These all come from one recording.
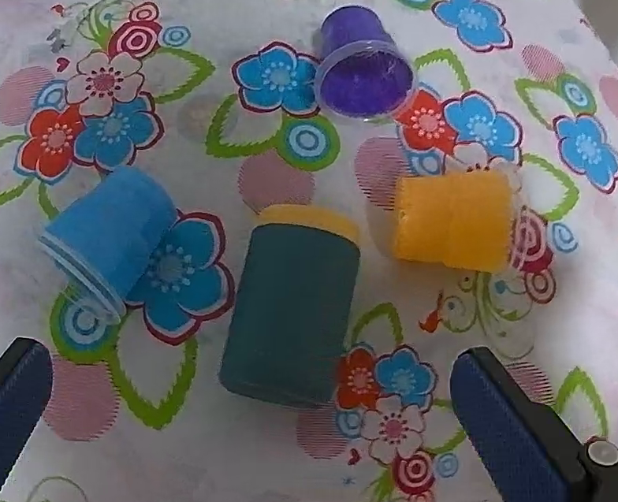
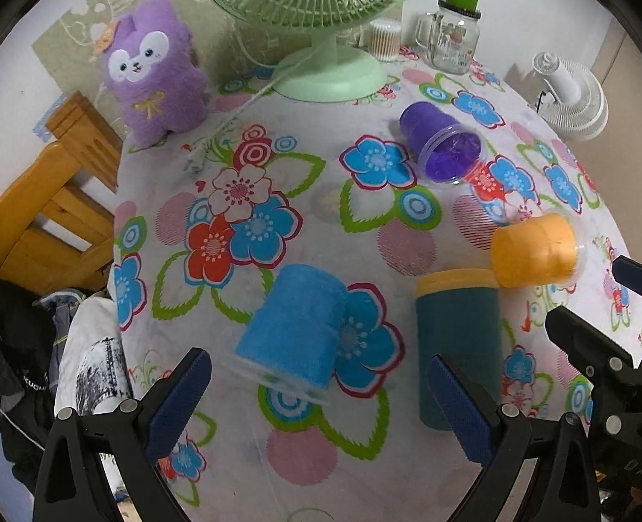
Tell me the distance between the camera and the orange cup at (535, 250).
16.1 cm.
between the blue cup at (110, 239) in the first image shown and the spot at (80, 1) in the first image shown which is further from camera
The spot at (80, 1) in the first image shown.
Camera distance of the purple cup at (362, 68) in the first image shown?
38.8 cm.
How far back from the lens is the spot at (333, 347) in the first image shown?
26.8 cm.
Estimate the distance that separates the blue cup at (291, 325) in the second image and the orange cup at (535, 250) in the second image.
19.8 cm.
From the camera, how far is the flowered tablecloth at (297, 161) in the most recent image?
26.9 cm.
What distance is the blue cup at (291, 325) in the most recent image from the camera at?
15.1 cm.
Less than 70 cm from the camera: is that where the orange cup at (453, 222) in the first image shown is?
Yep.
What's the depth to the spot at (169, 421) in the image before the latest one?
27.9 cm.
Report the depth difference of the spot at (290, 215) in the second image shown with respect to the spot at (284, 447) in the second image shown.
7.4 cm.
